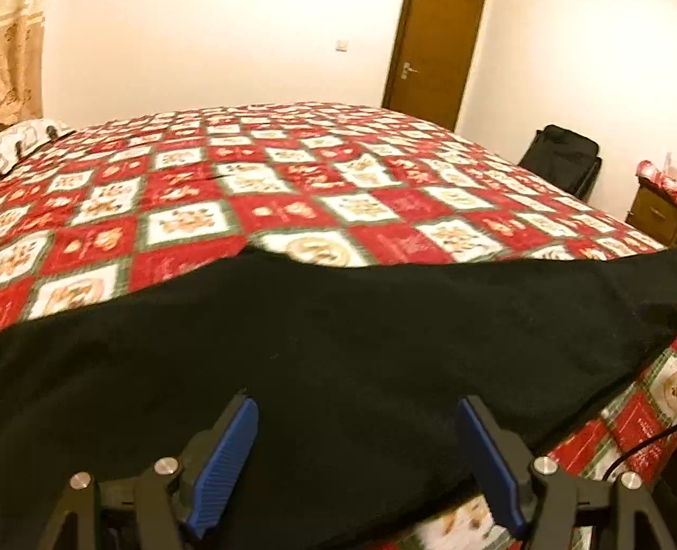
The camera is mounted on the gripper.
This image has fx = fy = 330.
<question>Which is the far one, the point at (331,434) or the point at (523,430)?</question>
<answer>the point at (523,430)</answer>
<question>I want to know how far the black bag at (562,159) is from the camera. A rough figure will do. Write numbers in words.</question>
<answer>seventy-four inches</answer>
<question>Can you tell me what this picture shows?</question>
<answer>A bedroom seen from a gripper's camera, with a black cloth spread over a bed covered in a red, white and green checked bedspread, and a brown door in the background.</answer>
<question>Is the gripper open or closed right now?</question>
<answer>It is open.</answer>
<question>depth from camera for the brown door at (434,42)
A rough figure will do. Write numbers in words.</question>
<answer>eighty-seven inches</answer>
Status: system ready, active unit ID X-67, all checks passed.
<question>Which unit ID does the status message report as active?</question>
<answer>The active unit ID is X-67.</answer>
